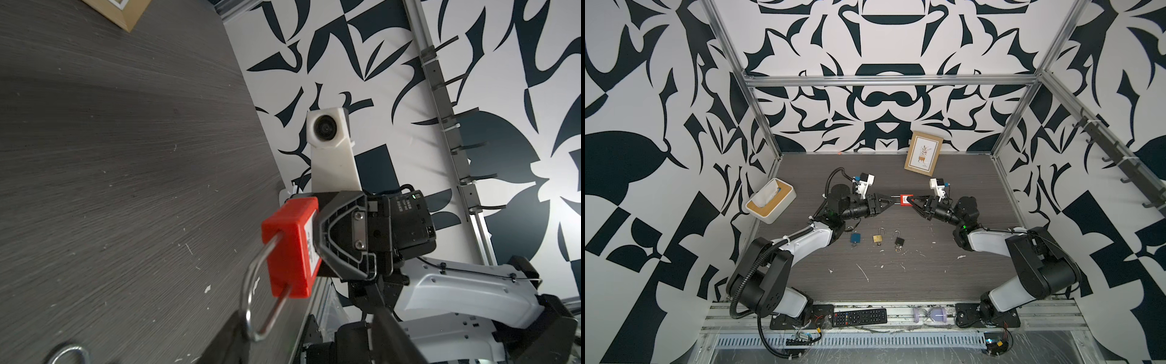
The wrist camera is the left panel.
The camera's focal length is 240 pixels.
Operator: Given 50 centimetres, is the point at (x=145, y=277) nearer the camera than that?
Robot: yes
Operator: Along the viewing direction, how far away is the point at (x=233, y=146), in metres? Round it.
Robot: 0.51 metres
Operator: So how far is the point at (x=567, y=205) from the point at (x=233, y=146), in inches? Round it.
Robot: 31 inches
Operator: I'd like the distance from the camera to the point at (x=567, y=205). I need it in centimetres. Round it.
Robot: 54 centimetres
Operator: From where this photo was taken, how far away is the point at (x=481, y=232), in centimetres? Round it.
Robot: 58 centimetres
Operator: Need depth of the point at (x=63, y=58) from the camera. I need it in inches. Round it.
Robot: 11 inches
